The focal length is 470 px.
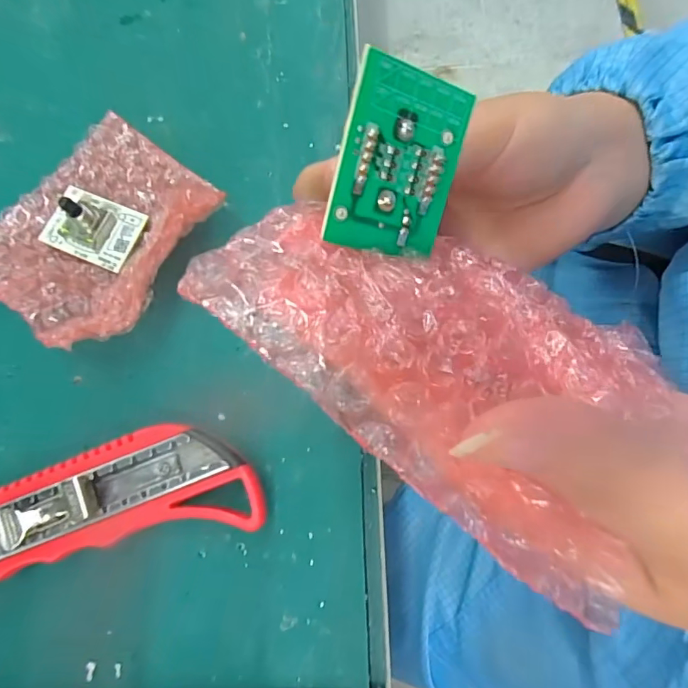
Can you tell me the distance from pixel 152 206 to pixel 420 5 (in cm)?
129.0

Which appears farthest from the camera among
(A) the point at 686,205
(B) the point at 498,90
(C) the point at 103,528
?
(B) the point at 498,90

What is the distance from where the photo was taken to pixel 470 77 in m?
1.173

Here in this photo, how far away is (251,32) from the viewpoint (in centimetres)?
25.2

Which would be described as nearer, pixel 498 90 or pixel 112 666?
pixel 112 666

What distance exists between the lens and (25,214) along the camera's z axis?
0.220m

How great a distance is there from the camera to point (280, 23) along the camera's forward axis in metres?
0.253

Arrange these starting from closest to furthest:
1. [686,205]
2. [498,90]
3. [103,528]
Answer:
[103,528], [686,205], [498,90]

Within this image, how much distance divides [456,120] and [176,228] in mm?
122

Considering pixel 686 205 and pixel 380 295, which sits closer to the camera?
pixel 380 295

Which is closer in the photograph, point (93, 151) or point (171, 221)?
point (171, 221)

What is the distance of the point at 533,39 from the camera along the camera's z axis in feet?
3.917

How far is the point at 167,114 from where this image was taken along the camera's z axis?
0.789 feet

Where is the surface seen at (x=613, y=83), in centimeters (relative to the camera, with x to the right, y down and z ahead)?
(10.9, -10.5, 19.1)

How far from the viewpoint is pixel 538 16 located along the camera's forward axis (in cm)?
119.7

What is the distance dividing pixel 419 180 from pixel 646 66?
150mm

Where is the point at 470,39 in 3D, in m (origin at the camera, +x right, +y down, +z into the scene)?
(0.322, -0.775, 1.195)

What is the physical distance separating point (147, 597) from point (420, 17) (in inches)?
55.10

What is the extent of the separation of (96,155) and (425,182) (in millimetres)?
186

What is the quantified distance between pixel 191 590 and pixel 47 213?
0.599ft

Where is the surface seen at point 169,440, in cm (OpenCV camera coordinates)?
(-6.7, 3.7, 17.9)

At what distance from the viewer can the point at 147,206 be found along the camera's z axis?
22.0 cm

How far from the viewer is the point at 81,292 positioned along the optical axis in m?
0.206
